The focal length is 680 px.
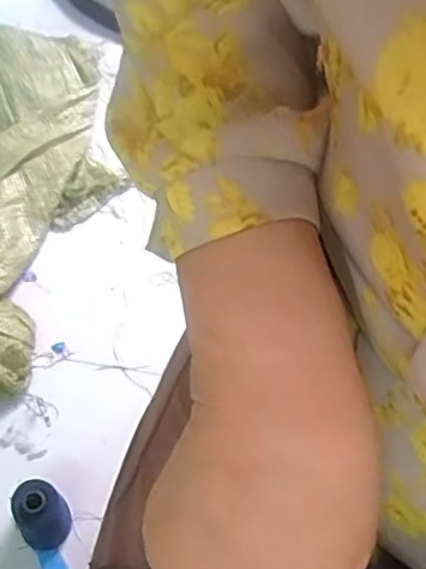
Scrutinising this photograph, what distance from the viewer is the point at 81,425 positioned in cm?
81.6

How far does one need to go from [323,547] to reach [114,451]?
0.63 metres

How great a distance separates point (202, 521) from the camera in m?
0.21

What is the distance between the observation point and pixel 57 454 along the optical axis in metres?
0.79

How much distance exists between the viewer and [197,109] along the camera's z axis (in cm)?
25.9

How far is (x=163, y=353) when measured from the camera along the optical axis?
88.5cm

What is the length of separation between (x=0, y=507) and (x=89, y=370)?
20.3 centimetres

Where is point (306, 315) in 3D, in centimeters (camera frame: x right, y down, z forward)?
(2.9, 1.1, 22.0)

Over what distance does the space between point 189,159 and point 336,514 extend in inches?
5.05

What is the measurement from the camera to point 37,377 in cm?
83.5

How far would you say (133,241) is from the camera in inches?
38.27

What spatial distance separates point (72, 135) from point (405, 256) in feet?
2.82

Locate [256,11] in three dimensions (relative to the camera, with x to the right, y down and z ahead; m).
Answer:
(0.014, -0.091, 0.264)

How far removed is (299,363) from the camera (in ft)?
0.71

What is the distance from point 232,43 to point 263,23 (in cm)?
1.3

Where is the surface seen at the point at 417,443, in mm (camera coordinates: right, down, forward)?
(87, 68, 287)

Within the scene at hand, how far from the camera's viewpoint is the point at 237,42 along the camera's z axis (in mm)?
262
